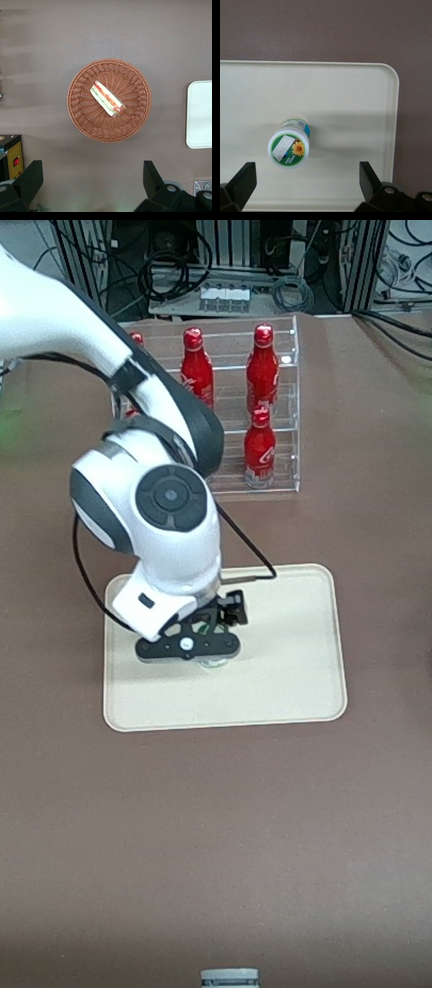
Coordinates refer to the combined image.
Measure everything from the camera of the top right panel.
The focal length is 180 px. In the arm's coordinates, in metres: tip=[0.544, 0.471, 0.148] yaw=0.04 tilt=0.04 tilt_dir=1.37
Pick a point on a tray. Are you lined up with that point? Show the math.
Tray: pixel (226, 93)
Spot straight below the gripper: (313, 124)
Error right in the picture ≈ -0.152 m
Error up in the picture ≈ 0.058 m
Picture right, in the arm's axes = (cos(yaw), sin(yaw)) = (cos(0.04), sin(0.04)) = (0.999, 0.040)
Picture up, in the arm's axes = (-sin(yaw), cos(yaw)) = (-0.040, 0.999)
Move = error right * picture right + error up * picture up = -0.152 * (0.999, 0.040) + 0.058 * (-0.040, 0.999) = (-0.154, 0.052) m
New position = tip + move = (0.544, 0.471) + (-0.154, 0.052) = (0.390, 0.523) m
Distance to move = sqrt((-0.154)^2 + 0.052^2) = 0.163 m
Lined up (within 0.02 m)? 0.163 >= 0.02, so no
